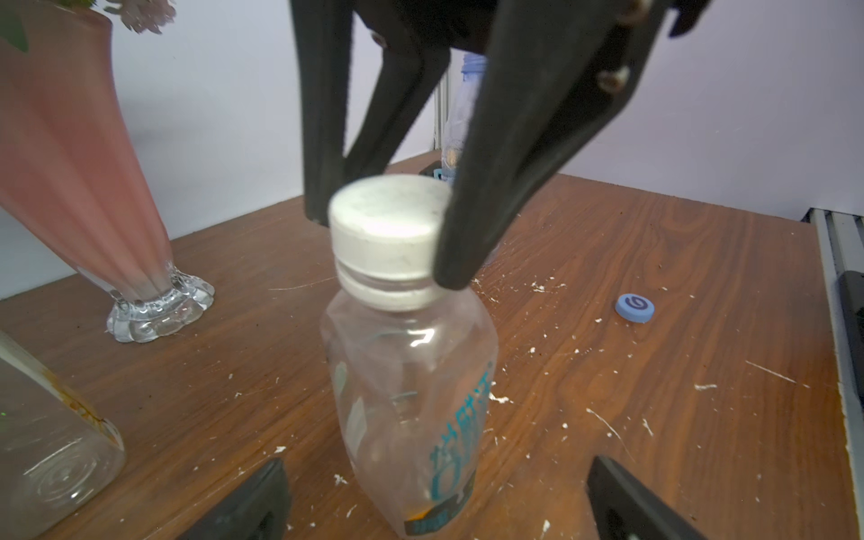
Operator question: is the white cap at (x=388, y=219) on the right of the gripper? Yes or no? no
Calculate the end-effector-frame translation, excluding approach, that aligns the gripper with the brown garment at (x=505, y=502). I can't spot any brown garment.
